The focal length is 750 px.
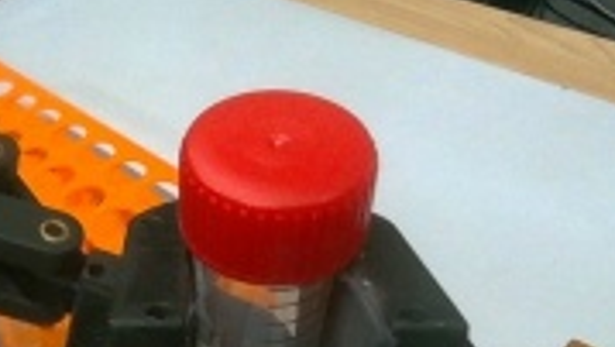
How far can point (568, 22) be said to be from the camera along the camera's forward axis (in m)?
1.80

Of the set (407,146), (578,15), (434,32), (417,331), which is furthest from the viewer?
(578,15)

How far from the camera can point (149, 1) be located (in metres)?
0.55

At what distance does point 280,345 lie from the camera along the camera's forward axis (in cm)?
8.5

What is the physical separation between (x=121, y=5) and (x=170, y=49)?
0.09 metres

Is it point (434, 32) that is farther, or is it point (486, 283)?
point (434, 32)

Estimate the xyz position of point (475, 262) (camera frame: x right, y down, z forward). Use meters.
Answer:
(0.071, 0.039, 0.337)

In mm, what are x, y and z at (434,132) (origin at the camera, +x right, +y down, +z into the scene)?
(64, -21, 413)

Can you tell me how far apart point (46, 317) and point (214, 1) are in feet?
1.47

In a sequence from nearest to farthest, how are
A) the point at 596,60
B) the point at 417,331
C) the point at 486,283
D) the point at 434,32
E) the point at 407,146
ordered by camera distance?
the point at 417,331 → the point at 486,283 → the point at 407,146 → the point at 596,60 → the point at 434,32

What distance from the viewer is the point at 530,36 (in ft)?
1.73

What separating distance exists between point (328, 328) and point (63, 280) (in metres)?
0.06

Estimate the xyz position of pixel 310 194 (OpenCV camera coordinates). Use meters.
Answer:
(0.000, 0.002, 0.067)

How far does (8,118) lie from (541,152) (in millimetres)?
264

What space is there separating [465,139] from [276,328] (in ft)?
1.11

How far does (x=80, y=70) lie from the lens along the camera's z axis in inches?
18.97

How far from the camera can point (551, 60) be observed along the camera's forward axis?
0.50m

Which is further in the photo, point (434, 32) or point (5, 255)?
point (434, 32)

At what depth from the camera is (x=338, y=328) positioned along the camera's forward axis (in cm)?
8.4

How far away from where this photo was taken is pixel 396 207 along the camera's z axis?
1.204 ft

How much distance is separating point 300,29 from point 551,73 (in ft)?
0.52

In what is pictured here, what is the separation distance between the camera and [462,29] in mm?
540
